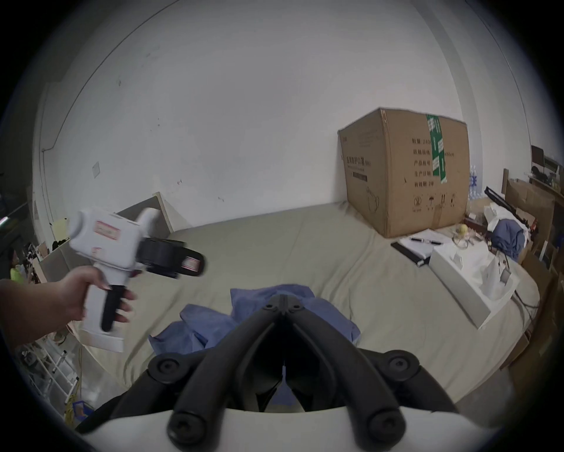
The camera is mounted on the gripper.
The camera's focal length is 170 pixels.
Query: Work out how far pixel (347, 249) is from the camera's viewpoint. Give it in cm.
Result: Approx. 58 cm
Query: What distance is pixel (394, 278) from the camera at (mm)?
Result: Approx. 396 mm
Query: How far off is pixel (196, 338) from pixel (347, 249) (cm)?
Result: Approx. 55 cm
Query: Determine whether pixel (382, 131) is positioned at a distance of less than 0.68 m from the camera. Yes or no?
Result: Yes
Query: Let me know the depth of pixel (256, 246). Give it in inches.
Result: Approx. 29 in
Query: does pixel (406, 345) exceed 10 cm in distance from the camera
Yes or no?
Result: Yes
